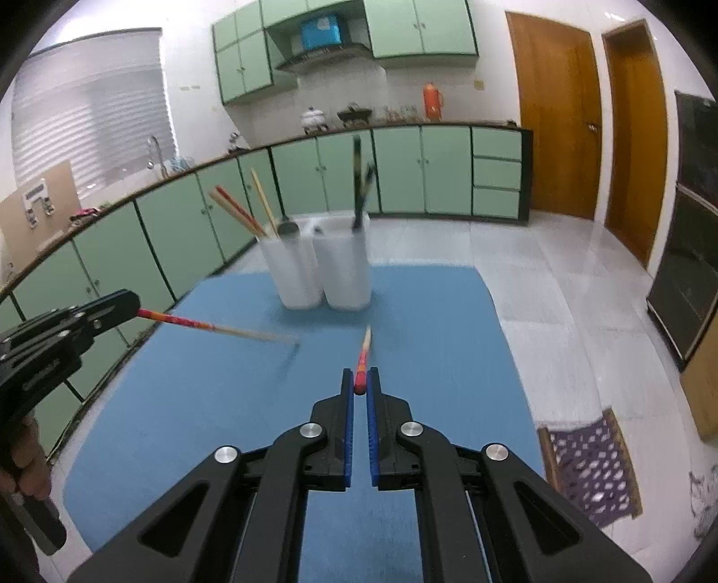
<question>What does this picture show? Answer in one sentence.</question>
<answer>It shows two black grippers holding thin sticks over a blue table in a kitchen, with two white cups of sticks and utensils on the table.</answer>
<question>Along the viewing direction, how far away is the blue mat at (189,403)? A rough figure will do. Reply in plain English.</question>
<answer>The distance between the lens and the blue mat at (189,403) is 0.3 m.</answer>
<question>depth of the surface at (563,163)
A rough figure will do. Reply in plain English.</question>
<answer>From the lens, the surface at (563,163) is about 1.8 m away.</answer>
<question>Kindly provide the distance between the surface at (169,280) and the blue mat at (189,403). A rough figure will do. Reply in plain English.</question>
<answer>The blue mat at (189,403) lies at a distance from the surface at (169,280) of about 1.5 m.</answer>
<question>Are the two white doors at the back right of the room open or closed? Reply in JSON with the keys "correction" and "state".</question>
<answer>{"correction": "The two doors are brown, not white.", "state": "closed"}</answer>
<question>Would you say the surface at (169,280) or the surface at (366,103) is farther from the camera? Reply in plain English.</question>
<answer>Of the two, the surface at (169,280) and the surface at (366,103), the farther is the surface at (366,103).</answer>
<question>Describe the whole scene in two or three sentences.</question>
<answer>A black gripper reaches over a blue tabletop, with a red-ended stick between its jaws, while a second gripper on the left holds another stick. Two white cups holding sticks and dark utensils stand on the far part of the table. Behind them is a kitchen with green cabinets, a sink tap by a window with blinds, and a pale tiled floor.</answer>
